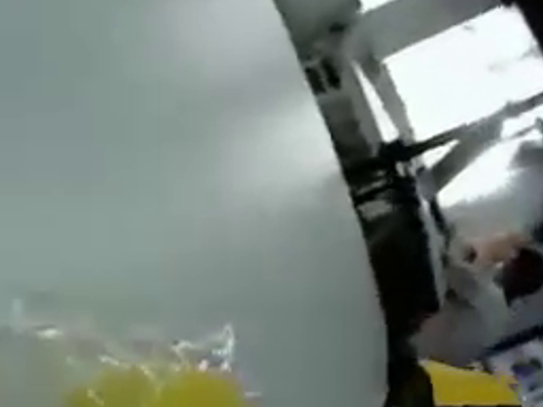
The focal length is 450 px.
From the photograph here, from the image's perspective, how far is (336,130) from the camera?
2163mm

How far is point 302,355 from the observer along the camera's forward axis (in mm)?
370

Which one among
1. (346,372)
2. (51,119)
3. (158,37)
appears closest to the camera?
(51,119)

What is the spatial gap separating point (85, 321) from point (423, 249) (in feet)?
2.317

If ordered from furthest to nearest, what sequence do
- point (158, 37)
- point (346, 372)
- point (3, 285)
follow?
point (346, 372) > point (158, 37) > point (3, 285)

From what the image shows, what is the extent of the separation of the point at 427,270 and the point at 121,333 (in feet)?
2.273

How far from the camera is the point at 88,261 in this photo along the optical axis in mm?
186

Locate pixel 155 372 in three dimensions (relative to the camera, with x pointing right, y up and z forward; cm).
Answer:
(-4.2, -6.5, 16.0)

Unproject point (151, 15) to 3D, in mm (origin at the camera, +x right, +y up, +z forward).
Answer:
(-91, 148, 323)

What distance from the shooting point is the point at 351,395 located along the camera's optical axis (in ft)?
1.505

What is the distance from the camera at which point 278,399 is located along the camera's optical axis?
31.0 centimetres

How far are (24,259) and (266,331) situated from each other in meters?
0.206

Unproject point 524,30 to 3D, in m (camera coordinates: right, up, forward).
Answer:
(2.752, 1.664, 3.927)

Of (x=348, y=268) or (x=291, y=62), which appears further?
(x=291, y=62)

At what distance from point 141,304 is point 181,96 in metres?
0.171

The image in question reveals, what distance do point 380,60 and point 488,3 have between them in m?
1.413

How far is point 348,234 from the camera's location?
0.658m

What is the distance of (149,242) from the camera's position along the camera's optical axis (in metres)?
0.232

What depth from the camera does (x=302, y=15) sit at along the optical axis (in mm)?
1351

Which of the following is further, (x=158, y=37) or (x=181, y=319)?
(x=158, y=37)

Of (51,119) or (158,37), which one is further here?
(158,37)

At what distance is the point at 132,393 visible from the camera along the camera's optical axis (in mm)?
144

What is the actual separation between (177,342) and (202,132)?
0.548 ft
